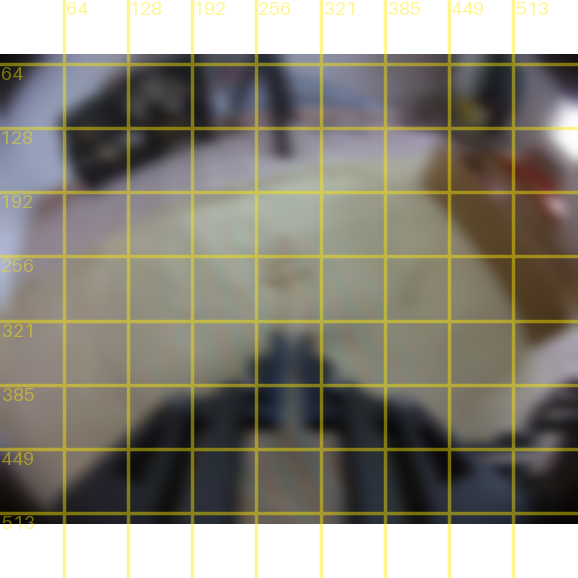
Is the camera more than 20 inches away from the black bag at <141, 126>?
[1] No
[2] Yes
1
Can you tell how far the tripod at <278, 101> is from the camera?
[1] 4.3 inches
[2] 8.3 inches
2
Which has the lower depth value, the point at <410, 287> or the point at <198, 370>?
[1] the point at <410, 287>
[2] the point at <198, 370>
2
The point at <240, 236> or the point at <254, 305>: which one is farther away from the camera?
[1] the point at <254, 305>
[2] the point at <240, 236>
2
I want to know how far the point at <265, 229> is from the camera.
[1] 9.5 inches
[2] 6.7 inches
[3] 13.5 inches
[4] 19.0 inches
2
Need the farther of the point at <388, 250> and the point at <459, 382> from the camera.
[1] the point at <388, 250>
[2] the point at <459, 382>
1
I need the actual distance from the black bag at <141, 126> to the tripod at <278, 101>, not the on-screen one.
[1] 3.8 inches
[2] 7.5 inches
2
